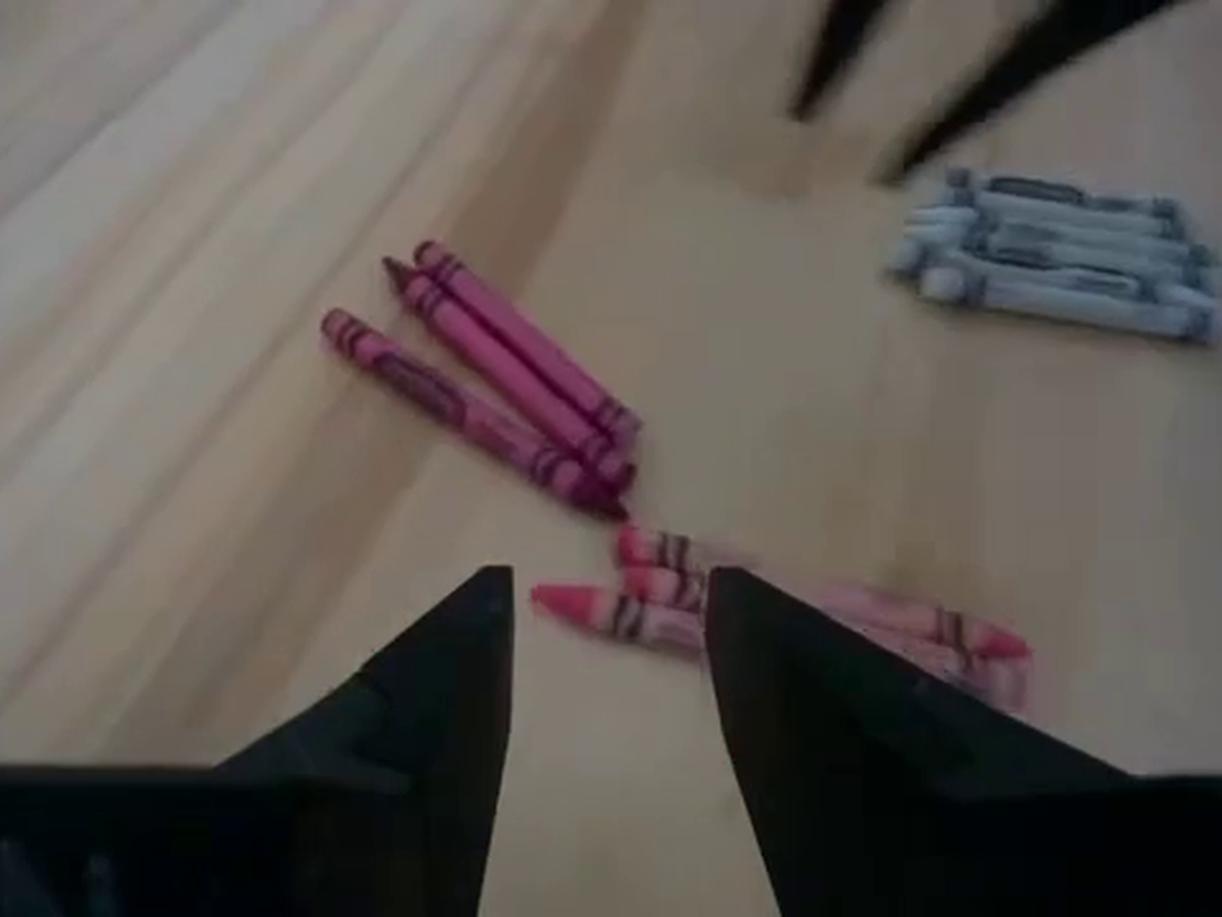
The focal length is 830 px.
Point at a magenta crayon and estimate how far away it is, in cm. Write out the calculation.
Position in the image: (490, 429)
Opposite edges: (321, 321), (624, 515)
Span in pixels = √((624 - 321)² + (515 - 321)²) = 360 px
True span ≈ 9.1 cm
Depth = focal length × true span / span in pixels = 830 × 9.1 / 360 = 21.0 cm
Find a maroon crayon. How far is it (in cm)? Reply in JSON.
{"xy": [426, 296], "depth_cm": 21.8}
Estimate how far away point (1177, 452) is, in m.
0.208
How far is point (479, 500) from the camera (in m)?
0.193
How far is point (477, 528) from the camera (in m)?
0.190
